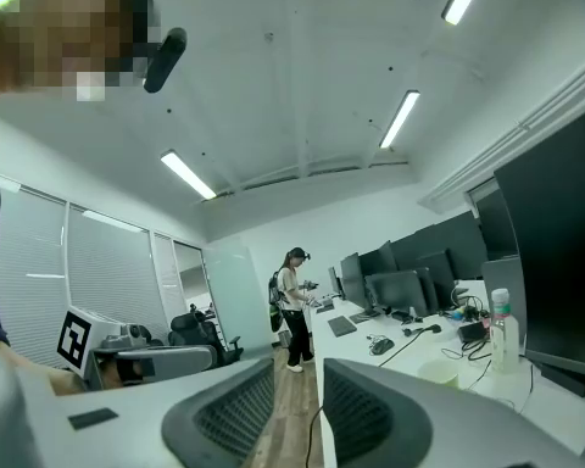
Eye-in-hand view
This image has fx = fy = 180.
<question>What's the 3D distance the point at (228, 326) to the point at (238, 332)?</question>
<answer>22.2 centimetres</answer>
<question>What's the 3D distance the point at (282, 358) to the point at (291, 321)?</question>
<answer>95.0 centimetres</answer>
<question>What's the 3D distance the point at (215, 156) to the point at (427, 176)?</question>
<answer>439.1 centimetres</answer>
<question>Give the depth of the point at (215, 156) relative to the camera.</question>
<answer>294.3 centimetres</answer>
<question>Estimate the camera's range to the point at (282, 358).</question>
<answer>260.0 centimetres</answer>
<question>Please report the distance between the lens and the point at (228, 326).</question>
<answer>312.1 centimetres</answer>
